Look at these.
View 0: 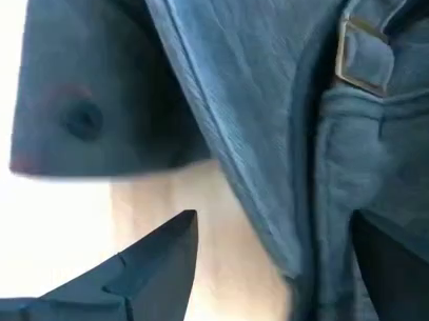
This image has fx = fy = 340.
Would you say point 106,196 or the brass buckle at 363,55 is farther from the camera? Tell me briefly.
Point 106,196 is farther.
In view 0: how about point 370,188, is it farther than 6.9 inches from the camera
Nope
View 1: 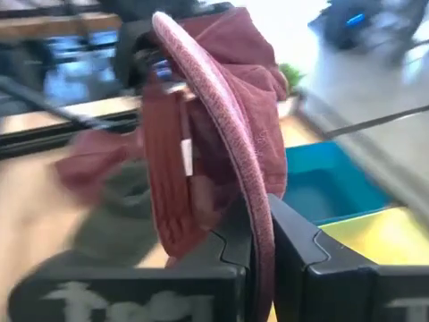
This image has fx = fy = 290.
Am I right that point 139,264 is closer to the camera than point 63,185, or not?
Yep
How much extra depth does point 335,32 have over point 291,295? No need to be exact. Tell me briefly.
Depth difference is 131 inches.
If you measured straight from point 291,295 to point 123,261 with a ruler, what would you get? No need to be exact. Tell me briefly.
Around 17 inches.
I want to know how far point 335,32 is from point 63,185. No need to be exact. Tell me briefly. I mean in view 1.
That's roughly 145 inches.
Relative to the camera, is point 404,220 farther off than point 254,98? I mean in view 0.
Yep
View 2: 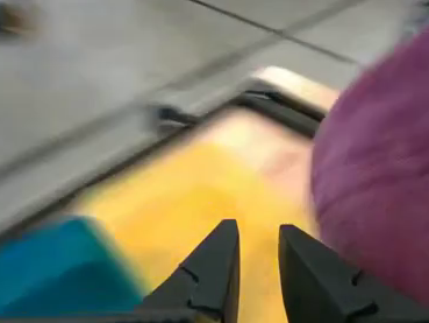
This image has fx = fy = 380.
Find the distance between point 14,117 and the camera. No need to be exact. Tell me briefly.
Somewhere near 86 inches.
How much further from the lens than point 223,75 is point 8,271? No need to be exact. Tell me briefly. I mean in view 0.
Roughly 3 inches.
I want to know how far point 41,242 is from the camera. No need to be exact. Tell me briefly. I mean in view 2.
About 16 inches.
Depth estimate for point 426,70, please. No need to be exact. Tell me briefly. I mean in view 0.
4 inches or so.
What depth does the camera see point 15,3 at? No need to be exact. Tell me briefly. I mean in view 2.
118 inches, roughly.
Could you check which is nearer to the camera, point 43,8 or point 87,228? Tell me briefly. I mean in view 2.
Point 87,228 is nearer the lens.
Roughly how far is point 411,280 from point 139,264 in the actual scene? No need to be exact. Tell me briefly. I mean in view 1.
approx 19 inches
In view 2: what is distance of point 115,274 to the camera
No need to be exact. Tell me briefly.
It's 17 inches away.
